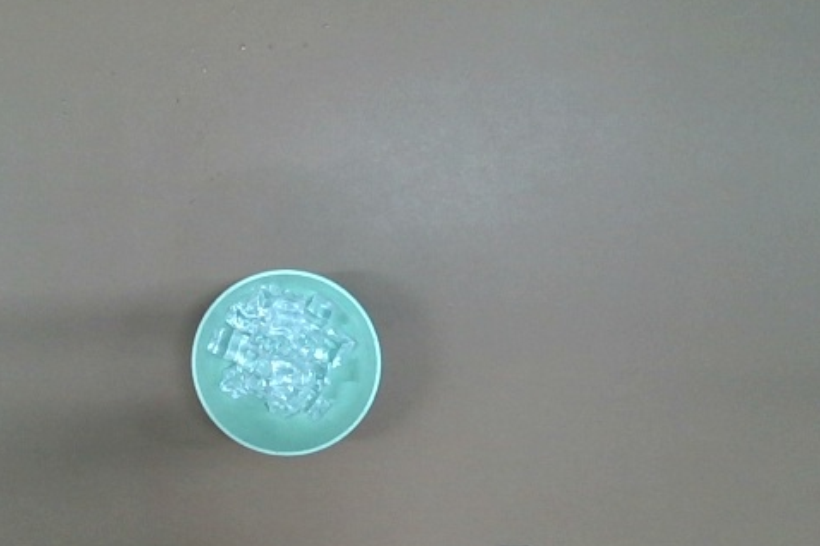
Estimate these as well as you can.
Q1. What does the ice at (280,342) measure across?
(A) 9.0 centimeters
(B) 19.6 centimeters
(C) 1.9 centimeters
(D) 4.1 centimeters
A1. A

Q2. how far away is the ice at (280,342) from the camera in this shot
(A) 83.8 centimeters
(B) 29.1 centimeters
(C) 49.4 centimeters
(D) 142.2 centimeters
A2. C

